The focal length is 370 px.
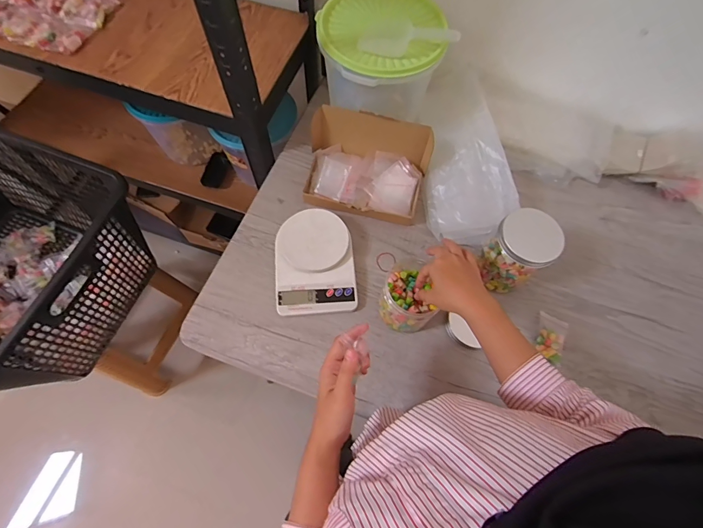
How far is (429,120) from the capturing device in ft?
2.39

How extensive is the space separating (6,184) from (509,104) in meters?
1.27

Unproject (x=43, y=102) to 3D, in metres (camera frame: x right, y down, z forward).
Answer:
(-0.945, -0.495, 1.132)

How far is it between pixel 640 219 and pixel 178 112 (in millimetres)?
889

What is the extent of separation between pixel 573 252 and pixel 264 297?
55.0 centimetres

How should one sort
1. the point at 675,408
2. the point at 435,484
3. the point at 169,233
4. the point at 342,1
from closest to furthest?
1. the point at 435,484
2. the point at 675,408
3. the point at 342,1
4. the point at 169,233

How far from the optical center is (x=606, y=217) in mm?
696

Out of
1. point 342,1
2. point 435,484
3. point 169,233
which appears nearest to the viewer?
point 435,484

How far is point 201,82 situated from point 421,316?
0.58m

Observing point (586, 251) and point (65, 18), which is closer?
point (586, 251)

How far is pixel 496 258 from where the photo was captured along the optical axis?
562 millimetres

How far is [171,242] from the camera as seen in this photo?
4.894 ft

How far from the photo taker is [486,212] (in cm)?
65.5

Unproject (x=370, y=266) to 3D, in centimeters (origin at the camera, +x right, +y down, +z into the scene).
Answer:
(3.3, 0.4, 63.9)

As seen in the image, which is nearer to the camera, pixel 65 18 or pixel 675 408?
pixel 675 408

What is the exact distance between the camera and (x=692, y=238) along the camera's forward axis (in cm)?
67.8

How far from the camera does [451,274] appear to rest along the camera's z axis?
0.47 meters

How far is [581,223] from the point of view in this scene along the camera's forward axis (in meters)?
0.69

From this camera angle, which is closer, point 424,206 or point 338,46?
point 338,46

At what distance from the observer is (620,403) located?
0.56 metres

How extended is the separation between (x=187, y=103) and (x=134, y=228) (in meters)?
0.28

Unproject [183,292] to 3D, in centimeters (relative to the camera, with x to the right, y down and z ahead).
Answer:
(-52.7, 8.9, 116.2)

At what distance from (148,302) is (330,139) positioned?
110.2cm
